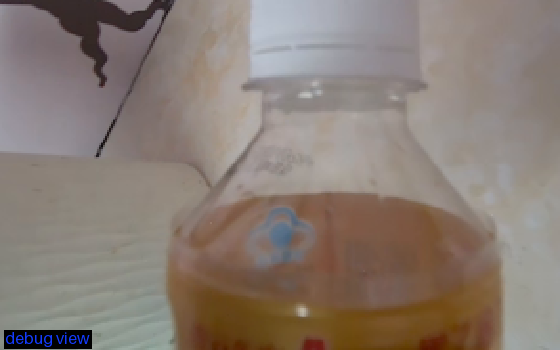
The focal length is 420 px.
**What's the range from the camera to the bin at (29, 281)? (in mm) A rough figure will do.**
Roughly 315 millimetres.

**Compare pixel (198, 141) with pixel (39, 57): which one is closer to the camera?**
Pixel (198, 141), it seems.

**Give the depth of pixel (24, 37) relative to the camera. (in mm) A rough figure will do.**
Approximately 568 millimetres.

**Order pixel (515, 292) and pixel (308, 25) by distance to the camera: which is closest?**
Pixel (308, 25).

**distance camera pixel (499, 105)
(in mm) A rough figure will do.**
The camera is 207 millimetres from pixel (499, 105).

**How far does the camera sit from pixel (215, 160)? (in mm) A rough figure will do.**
442 millimetres from the camera.

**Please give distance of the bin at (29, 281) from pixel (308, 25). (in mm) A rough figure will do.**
That's roughly 310 millimetres.

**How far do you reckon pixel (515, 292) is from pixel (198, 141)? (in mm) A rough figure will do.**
That's roughly 345 millimetres.

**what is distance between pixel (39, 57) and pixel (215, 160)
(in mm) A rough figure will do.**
Straight line: 343 millimetres.

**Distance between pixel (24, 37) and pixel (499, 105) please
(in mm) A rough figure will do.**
Just about 593 millimetres.

